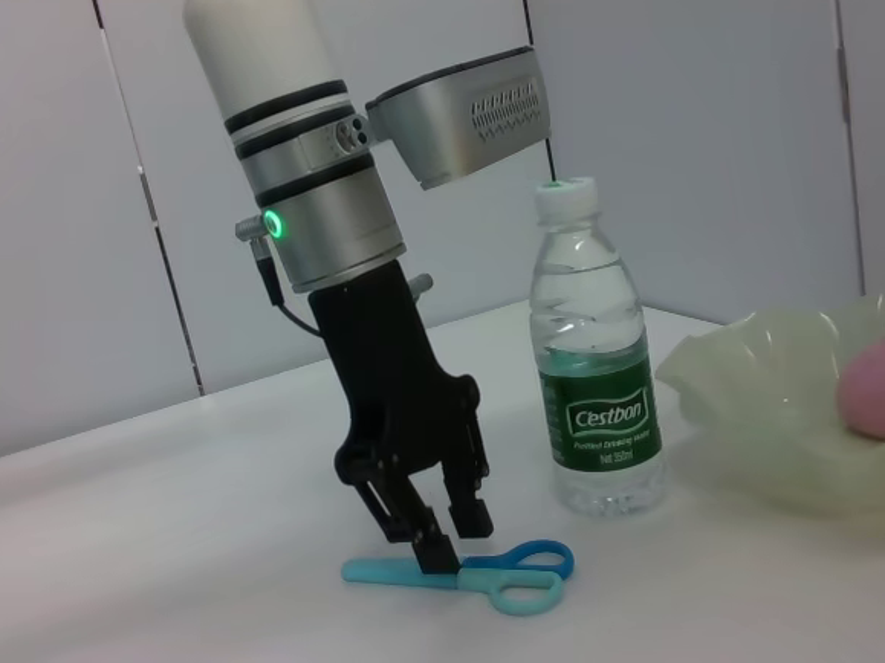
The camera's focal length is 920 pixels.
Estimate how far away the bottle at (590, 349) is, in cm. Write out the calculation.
Physical size: about 17.8 cm
Opposite edges: (564, 182), (617, 514)
Size in pixels = sqrt((617 - 564)^2 + (514 - 182)^2) = 336 px
Depth = focal length * physical size / size in pixels = 920 * 17.8 / 336 = 48.7 cm
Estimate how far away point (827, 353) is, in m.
0.58
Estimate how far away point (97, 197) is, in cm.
81.9
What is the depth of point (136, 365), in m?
0.85
